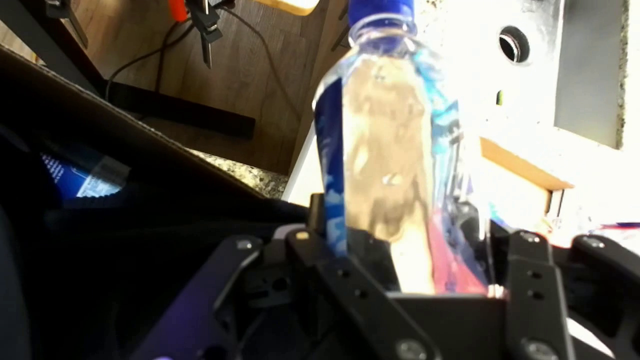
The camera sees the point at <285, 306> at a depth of 12.1cm.
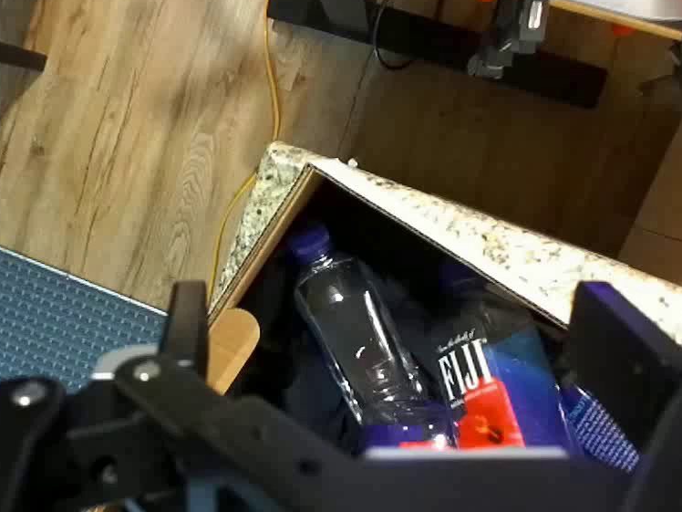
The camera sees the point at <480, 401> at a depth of 44.1cm.
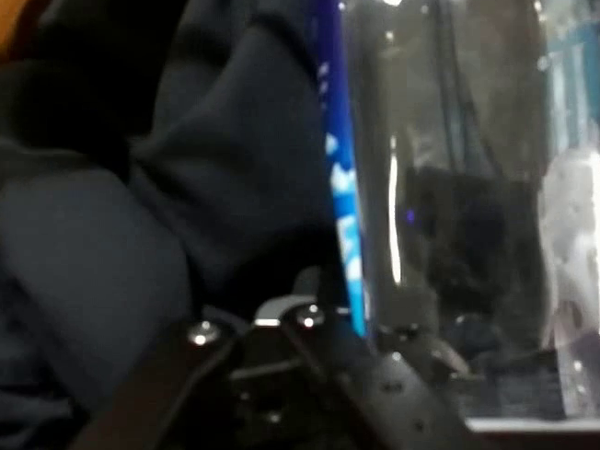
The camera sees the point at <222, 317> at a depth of 15.5cm.
